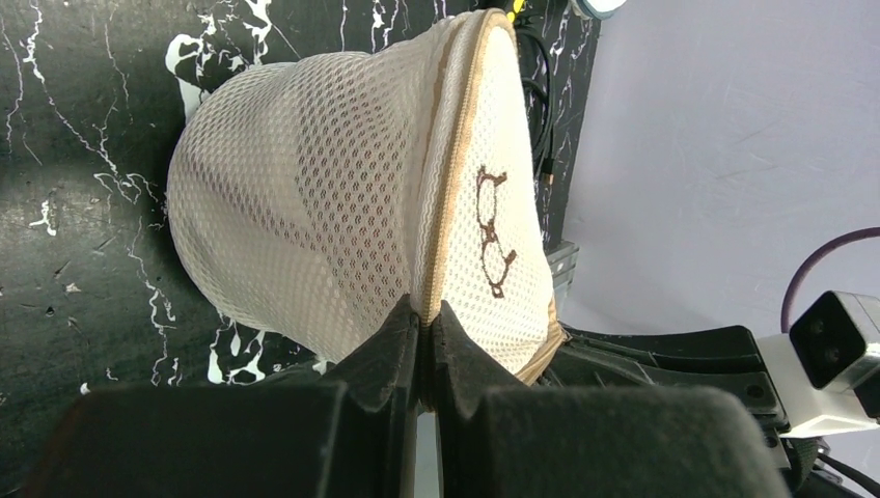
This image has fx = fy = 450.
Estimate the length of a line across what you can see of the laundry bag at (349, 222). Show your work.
Physical span ≈ 17.1 cm
Opposite edges: (178, 250), (533, 192)
Span in pixels = √((533 - 178)² + (250 - 192)²) = 360 px
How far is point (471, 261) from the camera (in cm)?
17.1
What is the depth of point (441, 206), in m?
0.122
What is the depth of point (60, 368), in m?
0.215
